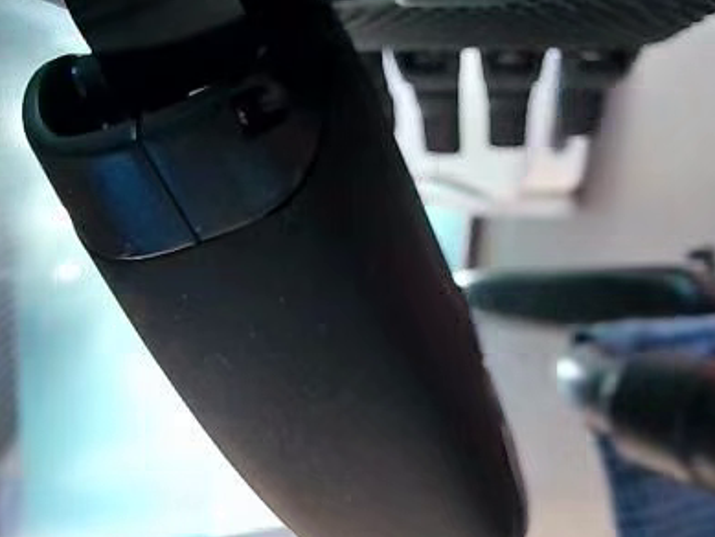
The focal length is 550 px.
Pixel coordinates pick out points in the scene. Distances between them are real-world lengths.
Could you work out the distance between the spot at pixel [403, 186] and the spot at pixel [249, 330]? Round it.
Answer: 0.03 metres.
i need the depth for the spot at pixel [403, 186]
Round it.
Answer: 0.07 metres.
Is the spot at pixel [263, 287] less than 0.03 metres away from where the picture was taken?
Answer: No.
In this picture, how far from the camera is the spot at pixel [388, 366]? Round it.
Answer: 0.07 metres.
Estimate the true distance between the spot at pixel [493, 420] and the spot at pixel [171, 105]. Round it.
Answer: 0.06 metres.
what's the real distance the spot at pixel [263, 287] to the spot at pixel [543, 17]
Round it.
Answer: 0.06 metres.
